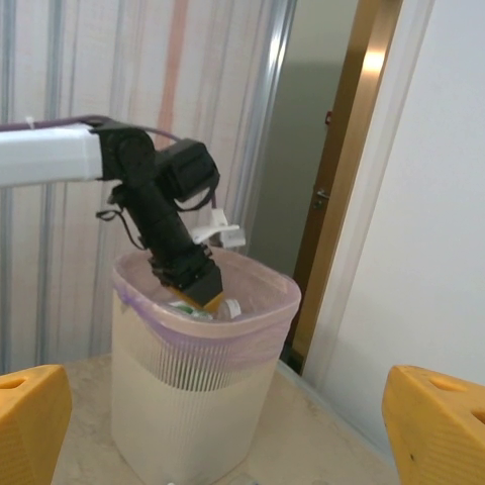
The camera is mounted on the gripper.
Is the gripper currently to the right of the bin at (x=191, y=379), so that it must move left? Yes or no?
yes
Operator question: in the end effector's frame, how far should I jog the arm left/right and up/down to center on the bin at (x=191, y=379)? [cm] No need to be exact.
left 4 centimeters / down 30 centimeters
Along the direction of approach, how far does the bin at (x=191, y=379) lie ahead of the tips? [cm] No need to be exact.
29 centimeters
